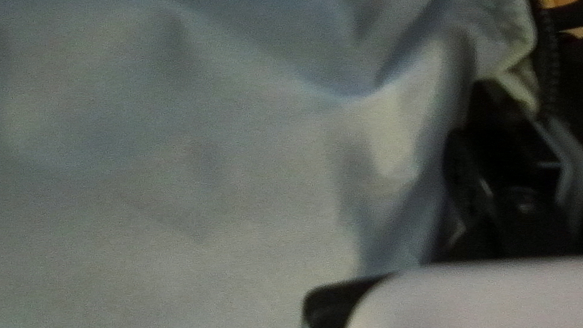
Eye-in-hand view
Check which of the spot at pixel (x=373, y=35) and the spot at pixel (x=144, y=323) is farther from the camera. The spot at pixel (x=144, y=323).
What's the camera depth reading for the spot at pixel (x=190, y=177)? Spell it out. Nineteen centimetres.
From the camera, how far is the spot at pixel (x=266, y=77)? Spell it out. Eighteen centimetres.
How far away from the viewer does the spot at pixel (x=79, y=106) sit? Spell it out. Eighteen centimetres.
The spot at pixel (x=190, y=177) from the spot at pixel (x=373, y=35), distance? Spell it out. Seven centimetres.
